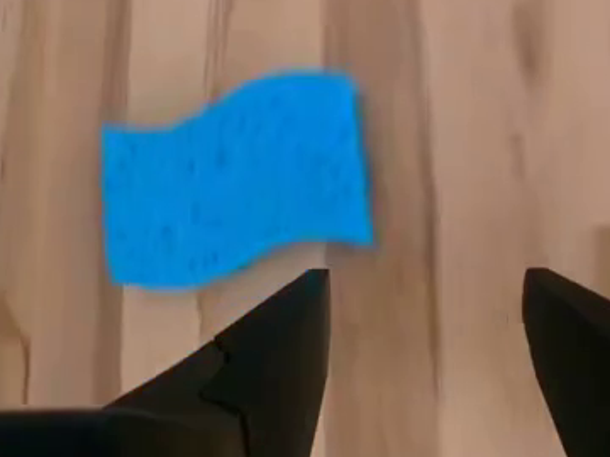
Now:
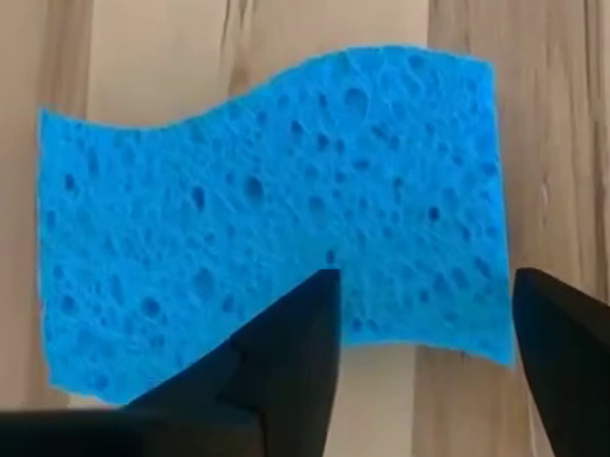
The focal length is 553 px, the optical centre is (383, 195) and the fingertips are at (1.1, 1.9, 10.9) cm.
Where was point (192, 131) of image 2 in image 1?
[188, 127]
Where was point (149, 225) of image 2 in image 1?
[165, 184]
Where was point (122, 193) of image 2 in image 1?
[149, 167]
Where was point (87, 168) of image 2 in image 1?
[130, 155]
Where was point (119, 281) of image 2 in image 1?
[148, 218]
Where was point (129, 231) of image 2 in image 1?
[153, 188]
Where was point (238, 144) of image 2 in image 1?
[210, 127]
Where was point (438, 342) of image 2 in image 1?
[336, 239]
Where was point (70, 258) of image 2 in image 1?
[120, 207]
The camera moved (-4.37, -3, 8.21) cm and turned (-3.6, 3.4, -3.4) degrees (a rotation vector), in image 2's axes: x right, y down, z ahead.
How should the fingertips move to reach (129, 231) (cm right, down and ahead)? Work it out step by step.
Same point in image 1: (153, 188)
Lens distortion: small
Without the rotation = (153, 188) rotated by (3.6, -3.4, 3.4) degrees = (114, 137)
Disparity in y = 137 − 231 = -94 px
Pixels from centre = 137 − 195 = -58 px
Depth = (focal length × move down − pixels from centre × move ahead) ÷ disparity = (553 × (-3) − (-58) × 8.21) ÷ (-94) = (-1659 − (-476.18)) ÷ (-94) = -1182.82 ÷ (-94) = 12.6 cm
Right of the camera = (x − centre x) × depth ÷ focal length = (129 − 383) × 12.6 ÷ 553 = -5.8 cm
Down from the camera = (y − centre y) × depth ÷ focal length = (231 − 195) × 12.6 ÷ 553 = 0.8 cm
Offset = (right, down, depth) − fingertips = (-5.8, 0.8, 12.6) − (1.1, 1.9, 10.9) = (-6.9, -1.1, 1.7) cm
Between the fingers? no
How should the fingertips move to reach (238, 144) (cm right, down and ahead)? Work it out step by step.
Same point in image 1: (210, 127)
Lens distortion: small
Without the rotation = (210, 127) rotated by (3.6, -3.4, 3.4) degrees = (177, 78)
Disparity in y = 78 − 144 = -66 px
Pixels from centre = 78 − 195 = -117 px
Depth = (focal length × move down − pixels from centre × move ahead) ÷ disparity = (553 × (-3) − (-117) × 8.21) ÷ (-66) = (-1659 − (-960.57)) ÷ (-66) = -698.43 ÷ (-66) = 10.6 cm
Right of the camera = (x − centre x) × depth ÷ focal length = (238 − 383) × 10.6 ÷ 553 = -2.8 cm
Down from the camera = (y − centre y) × depth ÷ focal length = (144 − 195) × 10.6 ÷ 553 = -1.0 cm
Offset = (right, down, depth) − fingertips = (-2.8, -1.0, 10.6) − (1.1, 1.9, 10.9) = (-3.9, -2.9, -0.3) cm
Between the fingers? no
